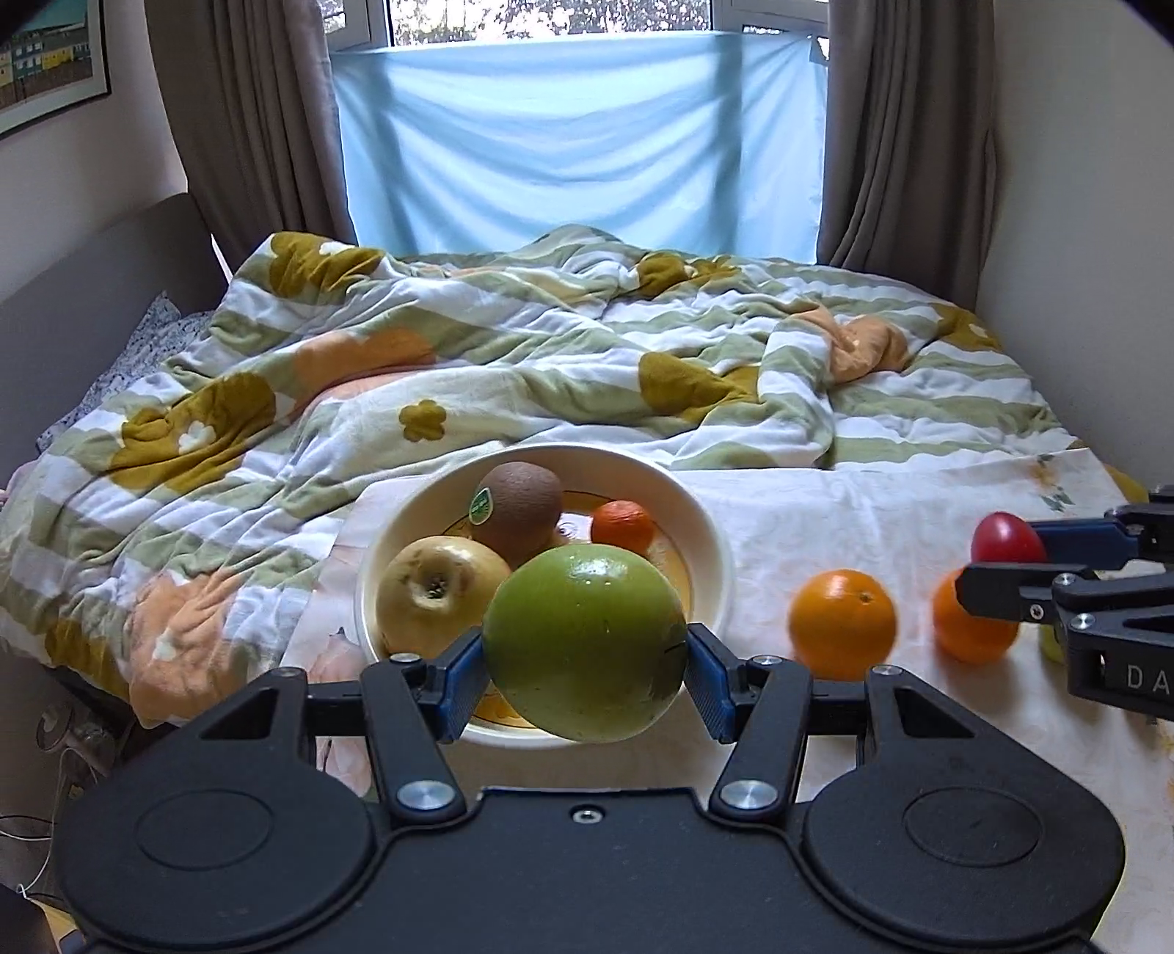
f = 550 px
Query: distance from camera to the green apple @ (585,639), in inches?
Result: The depth of the green apple @ (585,639) is 4.6 in.
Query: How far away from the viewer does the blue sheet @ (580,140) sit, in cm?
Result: Measured from the camera, the blue sheet @ (580,140) is 117.6 cm away.
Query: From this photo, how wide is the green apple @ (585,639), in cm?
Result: Side to side, the width of the green apple @ (585,639) is about 4.9 cm.
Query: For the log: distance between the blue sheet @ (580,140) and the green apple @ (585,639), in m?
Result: Measured in 3D, the distance from the blue sheet @ (580,140) to the green apple @ (585,639) is 1.448 m.
